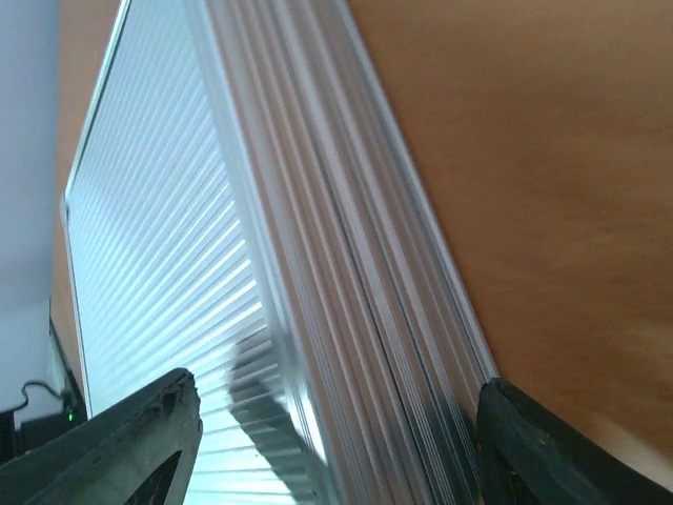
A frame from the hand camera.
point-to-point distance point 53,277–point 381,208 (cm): 73.2
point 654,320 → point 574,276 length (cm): 1.8
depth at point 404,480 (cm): 8.9
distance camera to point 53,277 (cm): 66.6
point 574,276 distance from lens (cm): 9.8
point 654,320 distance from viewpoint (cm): 8.7
